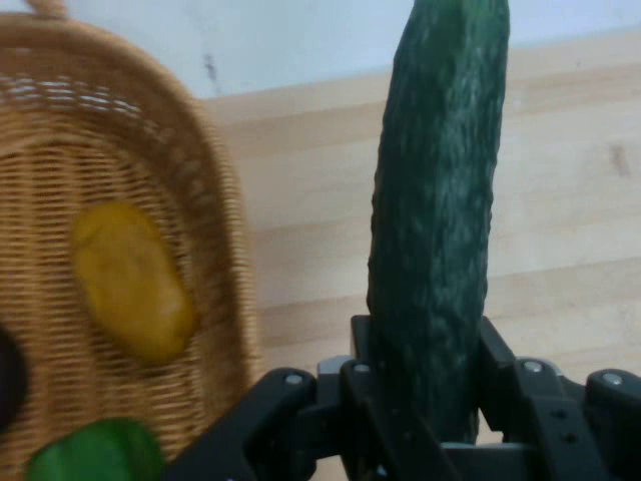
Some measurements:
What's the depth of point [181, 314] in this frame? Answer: Around 0.312 m.
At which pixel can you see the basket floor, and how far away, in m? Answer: [60, 332], 0.363 m
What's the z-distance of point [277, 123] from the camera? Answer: Around 0.384 m.
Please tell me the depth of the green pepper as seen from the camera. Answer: Around 0.287 m.
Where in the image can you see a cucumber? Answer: [436, 221]
